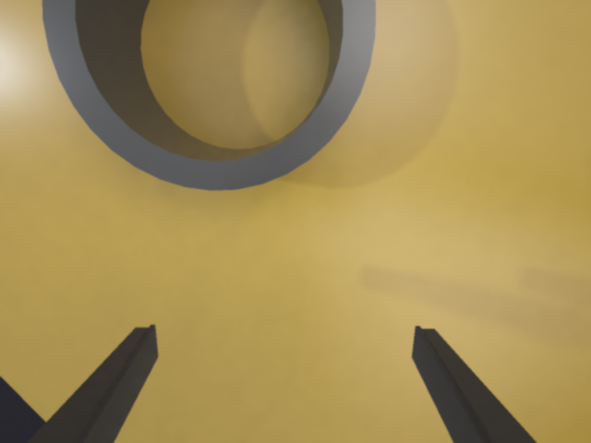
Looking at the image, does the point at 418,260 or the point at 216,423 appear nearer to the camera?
the point at 418,260

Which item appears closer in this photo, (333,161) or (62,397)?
(333,161)

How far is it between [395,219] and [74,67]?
133mm

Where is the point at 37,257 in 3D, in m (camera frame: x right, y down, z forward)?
(-0.119, 0.017, 0.180)

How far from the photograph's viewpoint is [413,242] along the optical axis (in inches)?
6.98

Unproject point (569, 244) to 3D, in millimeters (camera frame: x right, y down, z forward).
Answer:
(125, 10, 177)

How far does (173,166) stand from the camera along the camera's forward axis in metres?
0.121

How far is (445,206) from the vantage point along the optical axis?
0.173m

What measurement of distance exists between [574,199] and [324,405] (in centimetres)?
15.3

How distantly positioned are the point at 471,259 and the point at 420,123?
0.221 feet

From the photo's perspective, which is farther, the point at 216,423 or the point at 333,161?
the point at 216,423

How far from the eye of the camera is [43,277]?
0.182m

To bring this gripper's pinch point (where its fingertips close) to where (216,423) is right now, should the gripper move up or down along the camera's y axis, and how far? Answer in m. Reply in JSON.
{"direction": "down", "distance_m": 0.074}

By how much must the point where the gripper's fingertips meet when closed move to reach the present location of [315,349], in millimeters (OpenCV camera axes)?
(12, 32, 90)

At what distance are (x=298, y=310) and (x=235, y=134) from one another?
87mm

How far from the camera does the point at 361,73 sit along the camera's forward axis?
114 millimetres

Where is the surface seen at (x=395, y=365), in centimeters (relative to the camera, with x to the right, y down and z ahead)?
(5.0, 7.2, 19.4)

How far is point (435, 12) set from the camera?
6.02 inches

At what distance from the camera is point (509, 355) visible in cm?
19.3

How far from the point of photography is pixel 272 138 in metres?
0.166

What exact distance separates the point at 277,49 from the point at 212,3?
0.030 metres

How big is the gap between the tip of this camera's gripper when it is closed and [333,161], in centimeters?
8.9

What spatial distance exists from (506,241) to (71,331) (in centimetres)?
21.1

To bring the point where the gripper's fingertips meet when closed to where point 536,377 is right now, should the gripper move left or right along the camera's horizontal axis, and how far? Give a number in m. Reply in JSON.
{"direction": "right", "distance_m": 0.124}

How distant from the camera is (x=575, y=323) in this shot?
18.8 centimetres
